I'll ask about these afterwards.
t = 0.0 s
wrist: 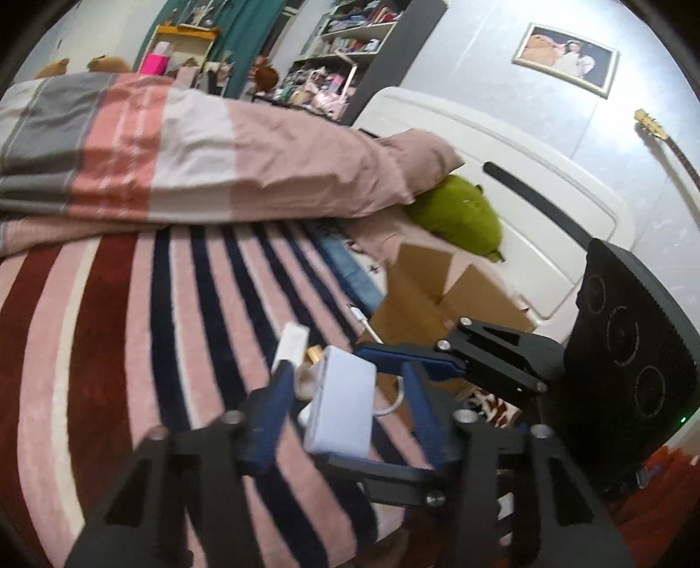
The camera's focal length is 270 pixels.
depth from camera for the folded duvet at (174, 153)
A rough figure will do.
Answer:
approximately 35 centimetres
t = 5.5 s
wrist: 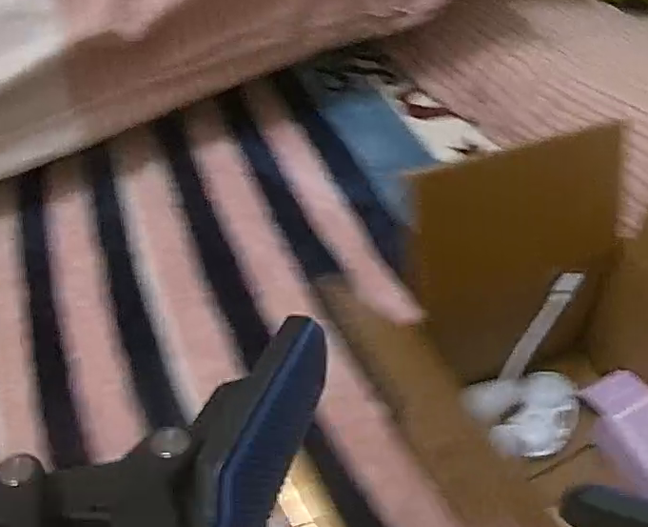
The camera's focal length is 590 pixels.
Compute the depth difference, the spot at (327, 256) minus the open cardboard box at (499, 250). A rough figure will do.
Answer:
approximately 17 centimetres
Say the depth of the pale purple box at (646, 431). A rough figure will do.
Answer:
approximately 29 centimetres
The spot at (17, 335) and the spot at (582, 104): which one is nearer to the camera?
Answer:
the spot at (17, 335)
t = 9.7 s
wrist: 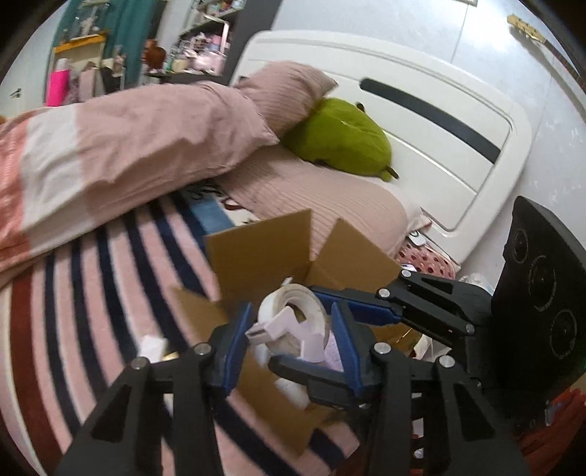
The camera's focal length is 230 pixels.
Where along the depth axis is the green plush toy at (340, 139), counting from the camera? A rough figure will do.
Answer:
approximately 55 centimetres
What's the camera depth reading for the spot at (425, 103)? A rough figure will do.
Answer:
approximately 50 centimetres
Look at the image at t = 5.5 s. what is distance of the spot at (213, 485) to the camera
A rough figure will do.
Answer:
approximately 9 centimetres
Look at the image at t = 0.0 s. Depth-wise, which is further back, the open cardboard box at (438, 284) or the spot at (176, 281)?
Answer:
the open cardboard box at (438, 284)
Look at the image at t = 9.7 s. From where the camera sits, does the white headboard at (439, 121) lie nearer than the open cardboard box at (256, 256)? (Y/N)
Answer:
N
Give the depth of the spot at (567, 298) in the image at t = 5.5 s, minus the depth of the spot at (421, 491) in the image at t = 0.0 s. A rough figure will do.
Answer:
21 centimetres
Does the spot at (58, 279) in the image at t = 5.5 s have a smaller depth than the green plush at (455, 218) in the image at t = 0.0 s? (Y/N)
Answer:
Y
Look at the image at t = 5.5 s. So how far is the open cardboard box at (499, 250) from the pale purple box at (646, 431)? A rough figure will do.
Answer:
approximately 15 centimetres
